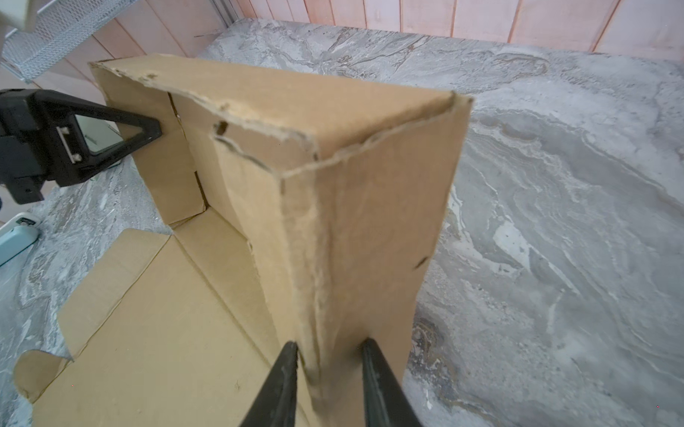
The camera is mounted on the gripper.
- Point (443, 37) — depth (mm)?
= 335
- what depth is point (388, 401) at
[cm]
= 6.5
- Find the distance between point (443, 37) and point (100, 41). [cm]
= 65.0
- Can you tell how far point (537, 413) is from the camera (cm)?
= 15.4
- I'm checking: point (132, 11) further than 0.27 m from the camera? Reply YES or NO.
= YES
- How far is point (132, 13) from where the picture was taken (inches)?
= 19.5
